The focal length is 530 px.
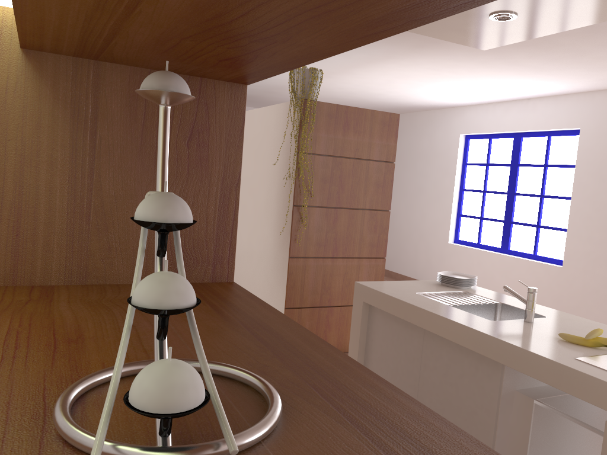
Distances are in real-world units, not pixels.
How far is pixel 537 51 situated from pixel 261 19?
13.6 ft

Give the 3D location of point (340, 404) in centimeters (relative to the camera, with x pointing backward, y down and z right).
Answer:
(-35, 12, 2)

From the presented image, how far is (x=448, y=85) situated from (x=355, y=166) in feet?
6.54

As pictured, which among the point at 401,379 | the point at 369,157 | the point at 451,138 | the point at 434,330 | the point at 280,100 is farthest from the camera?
the point at 280,100

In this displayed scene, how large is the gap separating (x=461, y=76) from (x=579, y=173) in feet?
5.21

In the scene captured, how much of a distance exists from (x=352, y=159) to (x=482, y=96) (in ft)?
8.58

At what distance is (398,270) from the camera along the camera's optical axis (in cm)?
793

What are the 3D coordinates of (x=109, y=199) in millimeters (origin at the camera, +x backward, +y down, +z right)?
(-635, -33, -234)

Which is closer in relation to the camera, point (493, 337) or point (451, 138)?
point (493, 337)

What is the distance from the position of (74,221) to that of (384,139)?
3.84m

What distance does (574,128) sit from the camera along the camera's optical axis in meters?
5.42

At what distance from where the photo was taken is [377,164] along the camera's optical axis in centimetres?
428

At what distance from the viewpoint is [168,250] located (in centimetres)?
67

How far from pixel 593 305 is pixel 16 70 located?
5.63m

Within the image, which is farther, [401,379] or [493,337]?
[401,379]

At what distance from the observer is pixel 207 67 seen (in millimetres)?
595

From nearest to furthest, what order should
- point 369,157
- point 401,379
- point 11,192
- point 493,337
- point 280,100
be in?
point 11,192
point 493,337
point 401,379
point 369,157
point 280,100

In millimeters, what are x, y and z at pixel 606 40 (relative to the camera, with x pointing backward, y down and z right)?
(-3537, -1258, 2040)

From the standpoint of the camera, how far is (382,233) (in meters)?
4.38

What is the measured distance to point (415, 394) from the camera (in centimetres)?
280

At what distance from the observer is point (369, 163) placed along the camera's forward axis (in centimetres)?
424

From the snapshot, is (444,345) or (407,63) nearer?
(444,345)

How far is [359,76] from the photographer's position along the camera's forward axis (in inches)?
214
